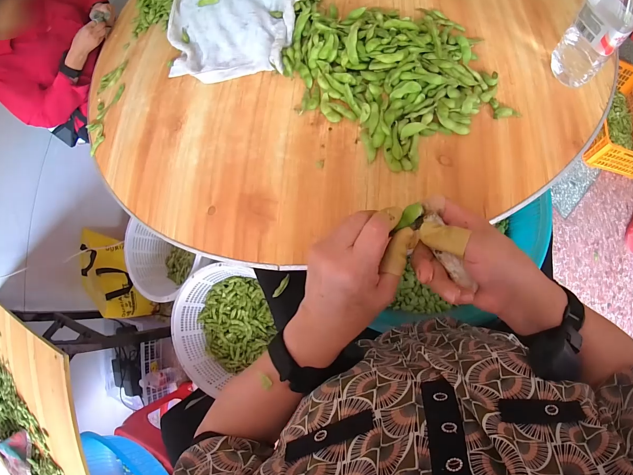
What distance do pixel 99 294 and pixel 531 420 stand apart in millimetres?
1246

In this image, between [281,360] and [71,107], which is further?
[71,107]

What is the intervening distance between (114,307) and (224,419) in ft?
3.119

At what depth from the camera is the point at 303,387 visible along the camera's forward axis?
0.295 metres

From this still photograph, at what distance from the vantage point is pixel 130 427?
77.5cm

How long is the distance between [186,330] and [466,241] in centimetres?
97.7

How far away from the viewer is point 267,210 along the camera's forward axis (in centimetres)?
39.1

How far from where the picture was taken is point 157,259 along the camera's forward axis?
1.217 meters

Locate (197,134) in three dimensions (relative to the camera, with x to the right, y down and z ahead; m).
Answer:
(-0.178, -0.150, 0.438)

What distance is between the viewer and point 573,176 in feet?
3.062

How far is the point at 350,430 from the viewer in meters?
0.214

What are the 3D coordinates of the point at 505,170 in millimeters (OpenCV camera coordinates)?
(217, -75, 319)

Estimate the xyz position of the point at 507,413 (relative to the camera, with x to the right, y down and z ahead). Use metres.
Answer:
(0.135, 0.131, 0.177)

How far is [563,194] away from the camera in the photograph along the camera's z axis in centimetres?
93.4

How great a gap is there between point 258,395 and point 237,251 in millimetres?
179

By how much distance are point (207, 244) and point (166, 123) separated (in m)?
0.228

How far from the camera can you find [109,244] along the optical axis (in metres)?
1.111

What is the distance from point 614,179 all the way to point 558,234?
42.0 centimetres

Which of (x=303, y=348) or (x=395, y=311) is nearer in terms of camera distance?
(x=303, y=348)

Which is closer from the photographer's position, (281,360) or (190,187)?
(281,360)

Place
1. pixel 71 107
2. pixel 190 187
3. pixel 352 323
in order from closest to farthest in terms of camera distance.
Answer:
pixel 352 323 → pixel 190 187 → pixel 71 107

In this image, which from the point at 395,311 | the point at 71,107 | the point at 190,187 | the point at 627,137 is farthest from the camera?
the point at 627,137

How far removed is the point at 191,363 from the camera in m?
0.936
